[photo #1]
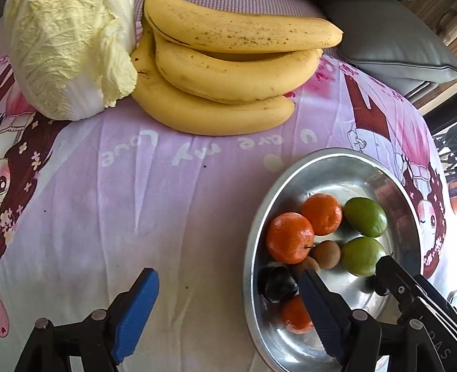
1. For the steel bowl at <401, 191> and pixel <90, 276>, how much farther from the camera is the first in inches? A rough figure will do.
2 inches.
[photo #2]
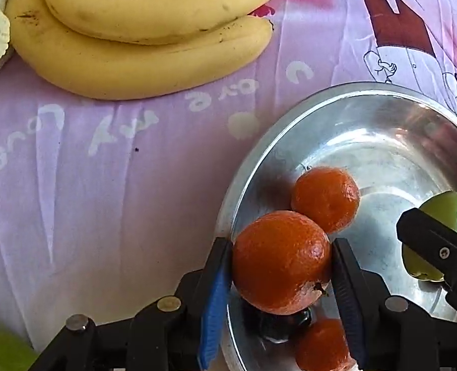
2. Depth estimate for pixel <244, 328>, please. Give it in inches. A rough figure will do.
5 inches.
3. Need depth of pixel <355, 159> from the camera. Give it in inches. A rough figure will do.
7 inches.
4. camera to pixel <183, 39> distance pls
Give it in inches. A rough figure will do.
6 inches.
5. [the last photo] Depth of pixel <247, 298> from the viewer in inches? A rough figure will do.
4 inches.
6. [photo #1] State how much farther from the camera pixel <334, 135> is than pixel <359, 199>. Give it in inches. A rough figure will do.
2 inches.
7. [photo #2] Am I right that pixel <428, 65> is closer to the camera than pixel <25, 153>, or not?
No.
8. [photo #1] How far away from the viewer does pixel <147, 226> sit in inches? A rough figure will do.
6 inches.
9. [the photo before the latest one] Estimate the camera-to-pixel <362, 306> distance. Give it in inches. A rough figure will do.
7 inches.
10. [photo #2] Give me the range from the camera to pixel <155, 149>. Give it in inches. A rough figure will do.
7 inches.
